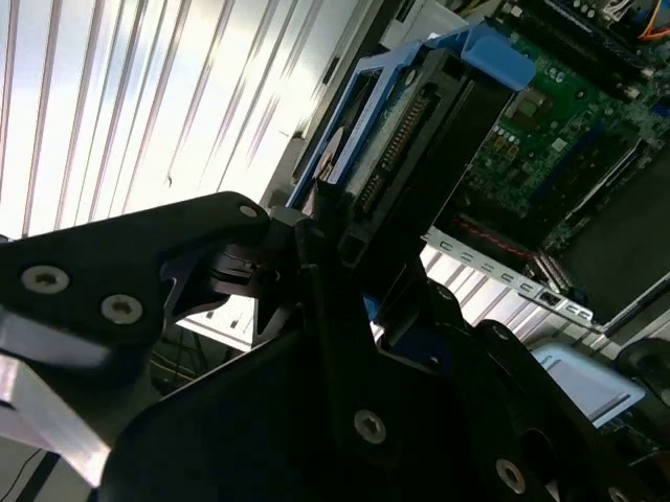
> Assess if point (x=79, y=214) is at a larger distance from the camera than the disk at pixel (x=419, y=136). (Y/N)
Y
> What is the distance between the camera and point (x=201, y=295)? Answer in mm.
103 millimetres
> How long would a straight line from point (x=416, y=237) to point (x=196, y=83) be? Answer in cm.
42 centimetres
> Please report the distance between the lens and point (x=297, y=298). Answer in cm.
10 centimetres
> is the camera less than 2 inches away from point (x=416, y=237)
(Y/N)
N
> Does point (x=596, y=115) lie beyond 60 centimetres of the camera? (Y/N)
N
